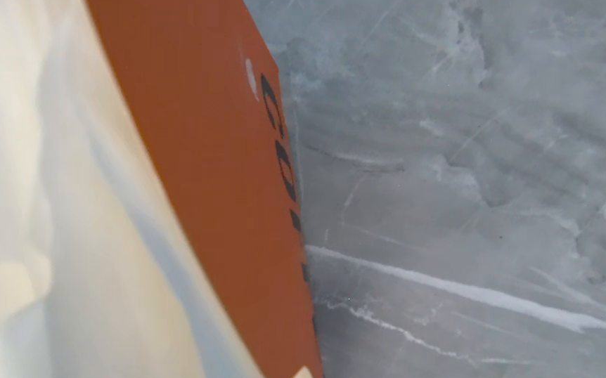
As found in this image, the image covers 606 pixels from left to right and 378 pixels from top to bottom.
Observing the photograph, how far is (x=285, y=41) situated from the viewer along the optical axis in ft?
0.609

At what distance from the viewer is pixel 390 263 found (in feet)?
0.544

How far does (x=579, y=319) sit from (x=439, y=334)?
0.047 m

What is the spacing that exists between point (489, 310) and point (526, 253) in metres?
0.022

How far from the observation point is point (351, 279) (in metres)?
0.166

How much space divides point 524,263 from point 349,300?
0.200 ft

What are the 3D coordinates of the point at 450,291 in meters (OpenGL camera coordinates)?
(0.051, -0.034, -0.162)

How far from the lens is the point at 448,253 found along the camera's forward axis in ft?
0.541

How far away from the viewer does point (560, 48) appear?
17.6cm

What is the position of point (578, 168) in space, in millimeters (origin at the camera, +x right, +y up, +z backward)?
(95, 6, -167)

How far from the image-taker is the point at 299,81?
182mm

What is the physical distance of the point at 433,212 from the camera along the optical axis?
6.62 inches

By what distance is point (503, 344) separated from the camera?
15.7 cm

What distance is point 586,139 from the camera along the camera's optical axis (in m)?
0.169

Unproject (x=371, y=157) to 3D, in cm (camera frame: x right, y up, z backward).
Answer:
(2.4, 0.9, -17.4)

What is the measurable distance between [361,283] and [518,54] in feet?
0.310

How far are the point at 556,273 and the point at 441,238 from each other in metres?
0.040
